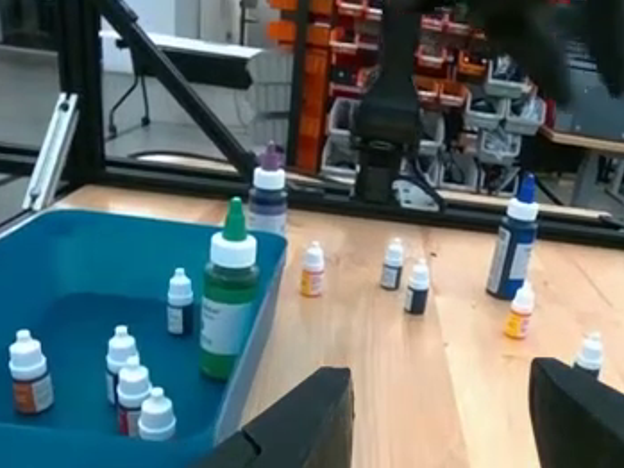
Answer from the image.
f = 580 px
Which is nearer the left edge of the frame, the taller green bottle at (231, 270) or the small white-capped bottle at (33, 388)? the small white-capped bottle
If the taller green bottle at (231, 270) and the taller blue bottle at (517, 225) exchange spots in this image, where does the taller green bottle at (231, 270) sit relative to the taller blue bottle at (517, 225), left or right? right
To set a sponge in the opposite half of the image from the small white-capped bottle at (33, 388), should the robot put it in the left or right half? right
Which has less clearance from the photo's bottom edge, the taller blue bottle at (517, 225) or the small white-capped bottle at (33, 388)? the small white-capped bottle
Would the taller blue bottle at (517, 225) need a longer hook than the small white-capped bottle at (33, 388) to pull it in to the camera? yes
